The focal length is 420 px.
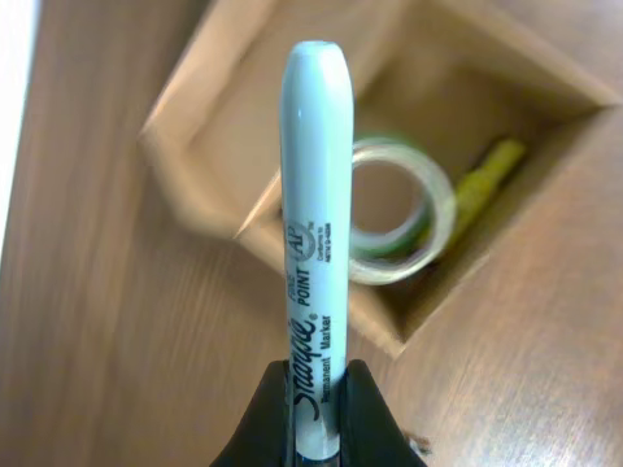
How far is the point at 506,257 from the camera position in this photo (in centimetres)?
34.0

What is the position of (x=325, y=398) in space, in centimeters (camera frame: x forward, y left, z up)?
(8.4, -0.3, -3.3)

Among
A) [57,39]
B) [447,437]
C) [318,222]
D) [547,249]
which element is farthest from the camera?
[57,39]

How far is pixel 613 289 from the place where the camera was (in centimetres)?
32.4

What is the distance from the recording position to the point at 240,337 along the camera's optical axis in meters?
0.41

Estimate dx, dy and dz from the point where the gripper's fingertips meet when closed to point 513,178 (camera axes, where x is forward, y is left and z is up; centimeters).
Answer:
(22.9, -15.6, 7.7)

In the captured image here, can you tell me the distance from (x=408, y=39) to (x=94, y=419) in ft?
1.62

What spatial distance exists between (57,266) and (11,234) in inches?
2.51

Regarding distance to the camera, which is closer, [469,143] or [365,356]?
[469,143]

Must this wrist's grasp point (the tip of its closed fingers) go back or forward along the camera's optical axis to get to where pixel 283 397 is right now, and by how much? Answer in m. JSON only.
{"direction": "back", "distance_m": 0.021}

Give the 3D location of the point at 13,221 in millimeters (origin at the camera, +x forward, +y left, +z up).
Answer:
(447, 311, 13)

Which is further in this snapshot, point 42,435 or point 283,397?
point 42,435

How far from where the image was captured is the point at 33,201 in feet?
1.44

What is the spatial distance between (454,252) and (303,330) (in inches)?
11.09

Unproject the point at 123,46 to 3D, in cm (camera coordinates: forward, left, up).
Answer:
(38.8, 17.1, 17.1)

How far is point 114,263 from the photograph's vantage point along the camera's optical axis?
16.77 inches

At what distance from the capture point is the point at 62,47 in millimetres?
402

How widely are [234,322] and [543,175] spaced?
294 millimetres

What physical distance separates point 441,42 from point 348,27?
75 mm

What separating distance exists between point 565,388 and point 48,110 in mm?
537

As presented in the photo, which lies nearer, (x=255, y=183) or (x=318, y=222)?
(x=318, y=222)

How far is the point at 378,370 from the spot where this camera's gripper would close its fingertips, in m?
0.30

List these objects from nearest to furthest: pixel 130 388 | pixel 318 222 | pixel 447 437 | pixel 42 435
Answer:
1. pixel 318 222
2. pixel 447 437
3. pixel 130 388
4. pixel 42 435

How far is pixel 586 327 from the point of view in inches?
13.12

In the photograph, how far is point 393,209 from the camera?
0.35m

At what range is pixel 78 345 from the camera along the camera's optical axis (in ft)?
1.49

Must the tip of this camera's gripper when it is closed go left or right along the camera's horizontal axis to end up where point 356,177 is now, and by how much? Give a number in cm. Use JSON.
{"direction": "right", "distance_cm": 3.6}
